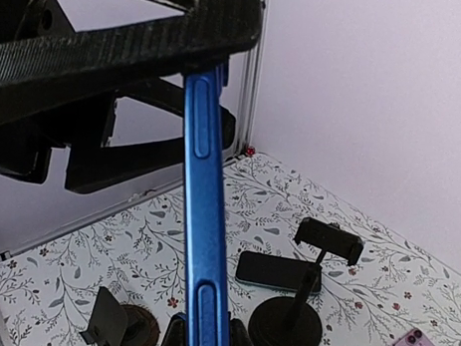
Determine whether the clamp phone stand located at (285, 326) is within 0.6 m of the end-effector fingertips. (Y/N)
Y
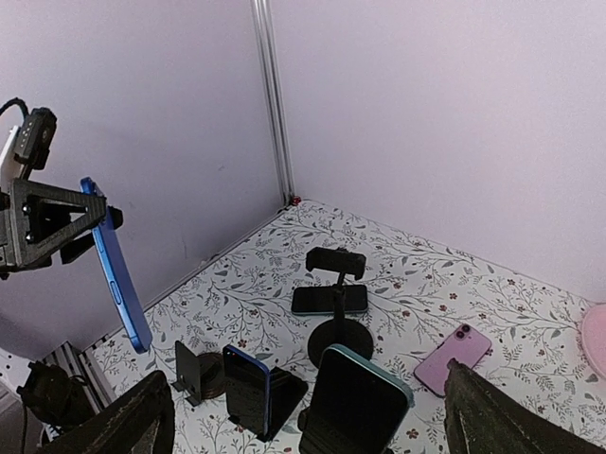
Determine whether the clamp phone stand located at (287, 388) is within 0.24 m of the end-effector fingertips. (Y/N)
N
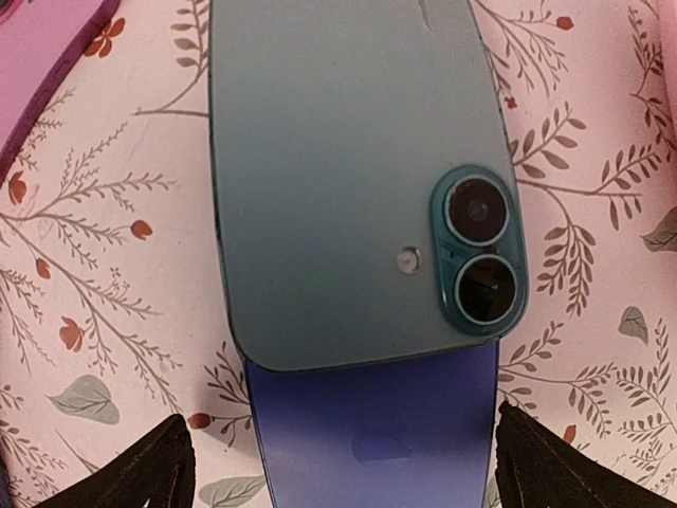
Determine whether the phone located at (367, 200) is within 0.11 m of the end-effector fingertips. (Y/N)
Y
